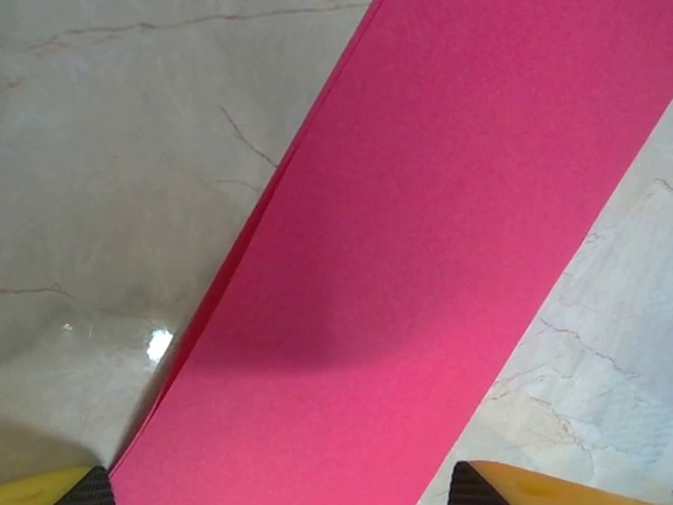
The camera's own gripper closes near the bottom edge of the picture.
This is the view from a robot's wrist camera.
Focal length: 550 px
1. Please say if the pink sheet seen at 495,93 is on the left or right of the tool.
right
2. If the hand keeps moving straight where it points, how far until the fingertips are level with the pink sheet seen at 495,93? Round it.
about 4 centimeters
